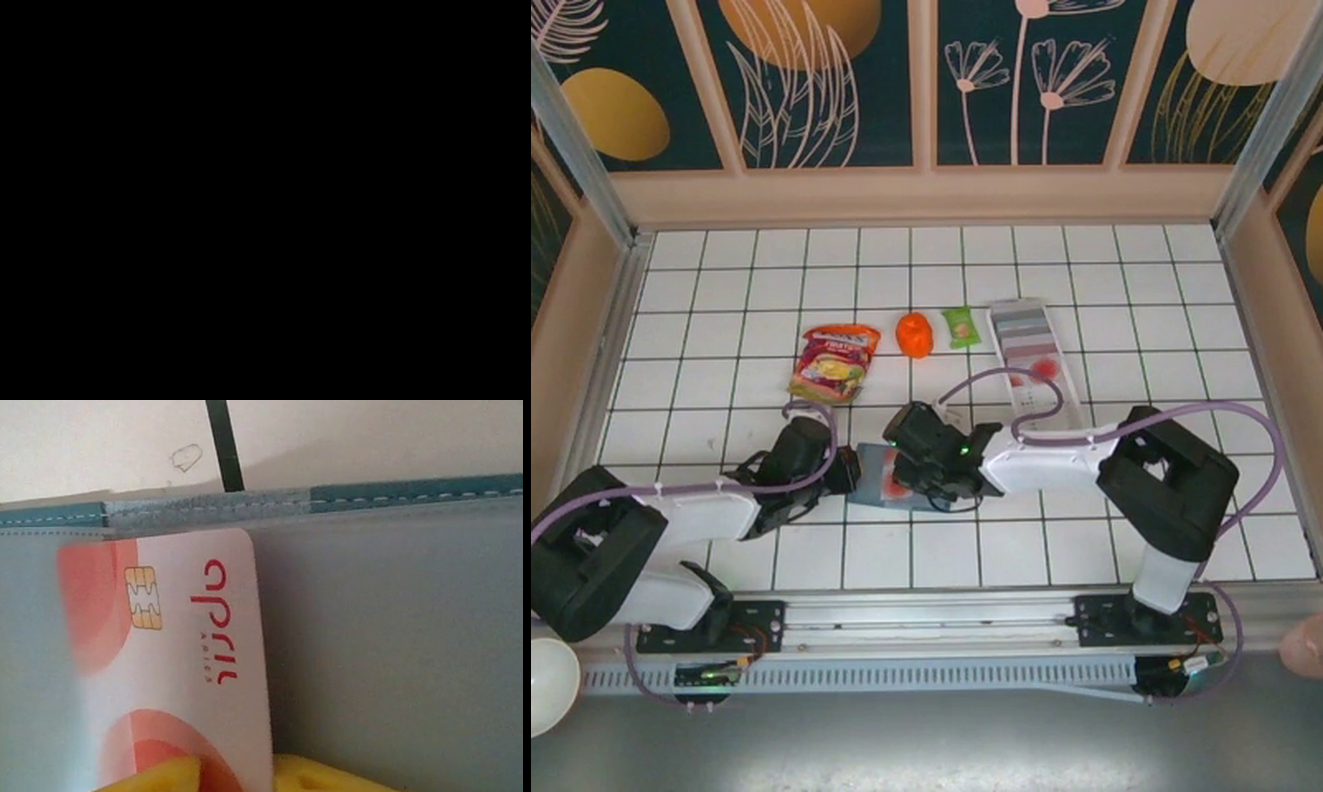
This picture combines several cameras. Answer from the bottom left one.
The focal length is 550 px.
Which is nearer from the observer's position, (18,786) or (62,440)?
(62,440)

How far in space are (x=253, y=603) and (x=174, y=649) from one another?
19mm

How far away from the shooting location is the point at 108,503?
0.353 feet

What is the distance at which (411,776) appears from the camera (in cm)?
8.3

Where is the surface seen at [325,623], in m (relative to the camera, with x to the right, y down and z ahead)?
(0.010, 0.004, 0.084)

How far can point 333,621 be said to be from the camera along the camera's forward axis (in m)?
0.083

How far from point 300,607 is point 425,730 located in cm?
2.5

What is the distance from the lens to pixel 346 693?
8.4cm

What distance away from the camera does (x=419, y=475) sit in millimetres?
84

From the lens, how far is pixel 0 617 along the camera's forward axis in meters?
0.123

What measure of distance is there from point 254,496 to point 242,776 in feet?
0.152

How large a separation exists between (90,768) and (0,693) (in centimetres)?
3.3

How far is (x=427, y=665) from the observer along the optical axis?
0.258ft

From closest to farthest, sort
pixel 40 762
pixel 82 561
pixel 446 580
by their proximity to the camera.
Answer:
pixel 446 580 → pixel 82 561 → pixel 40 762

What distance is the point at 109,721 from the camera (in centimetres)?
10.7

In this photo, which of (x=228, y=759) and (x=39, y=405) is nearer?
(x=228, y=759)

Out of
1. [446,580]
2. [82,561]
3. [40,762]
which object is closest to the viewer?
[446,580]

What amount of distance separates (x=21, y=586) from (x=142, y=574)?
44 millimetres

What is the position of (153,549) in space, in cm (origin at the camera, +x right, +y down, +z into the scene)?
(-1.8, -0.7, 8.7)

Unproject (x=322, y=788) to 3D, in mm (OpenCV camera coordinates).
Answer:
(9, 28, 79)

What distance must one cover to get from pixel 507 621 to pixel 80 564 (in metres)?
0.074

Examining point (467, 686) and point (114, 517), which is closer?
point (467, 686)

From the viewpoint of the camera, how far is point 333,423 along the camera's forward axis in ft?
0.288
